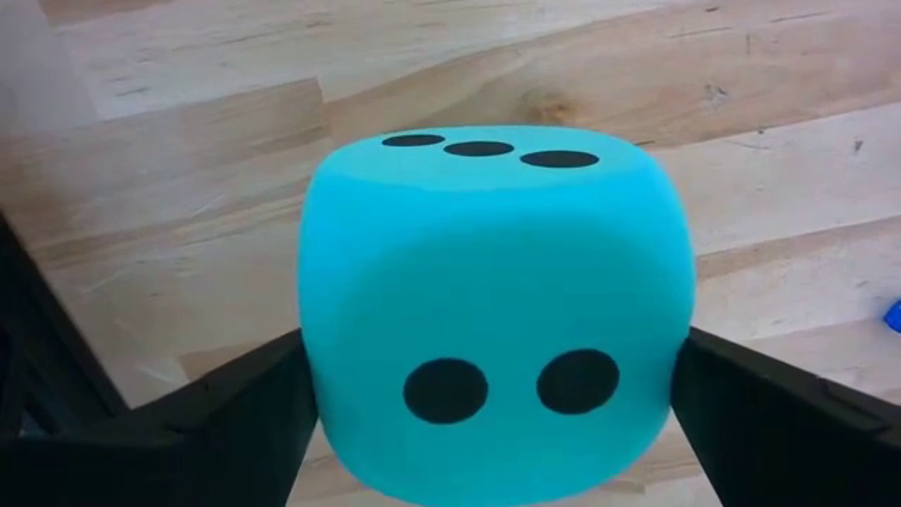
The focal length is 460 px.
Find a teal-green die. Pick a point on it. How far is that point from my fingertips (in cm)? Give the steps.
Where the fingertips would meet: pixel (496, 337), depth ~ 11.0 cm
Teal-green die: pixel (493, 302), depth ~ 8.0 cm
Forward = object depth - fingertip depth = 8.0 - 11.0 = -3.0 cm
Right of the fingertips ~ -0.3 cm
Down from the fingertips ~ -1.1 cm
Straight-line distance = sqrt(forward**2 + right**2 + down**2) = sqrt((-3.0)**2 + (-0.3)**2 + (-1.1)**2) = 3.2 cm
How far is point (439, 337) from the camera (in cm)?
8.1
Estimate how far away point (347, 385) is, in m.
0.084
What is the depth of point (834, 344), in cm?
18.9
